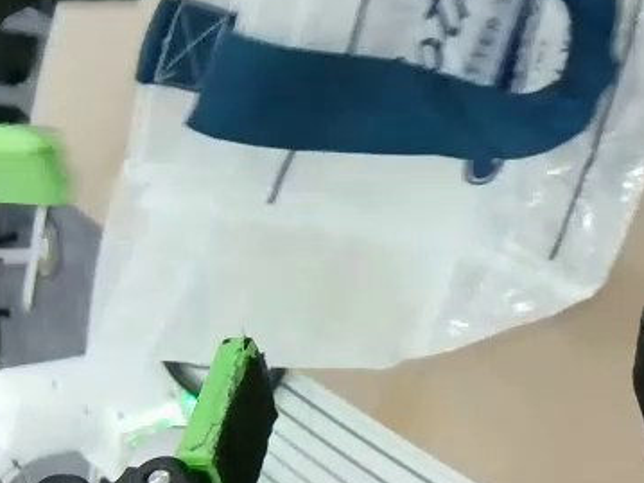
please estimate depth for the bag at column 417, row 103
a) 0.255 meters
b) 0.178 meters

a)

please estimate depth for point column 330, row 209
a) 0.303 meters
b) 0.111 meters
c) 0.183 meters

a)

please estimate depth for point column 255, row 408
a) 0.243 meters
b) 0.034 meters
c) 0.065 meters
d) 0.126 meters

d)

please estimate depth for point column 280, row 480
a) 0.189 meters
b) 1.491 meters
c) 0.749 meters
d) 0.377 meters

c)

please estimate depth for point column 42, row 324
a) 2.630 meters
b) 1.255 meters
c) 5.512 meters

a)

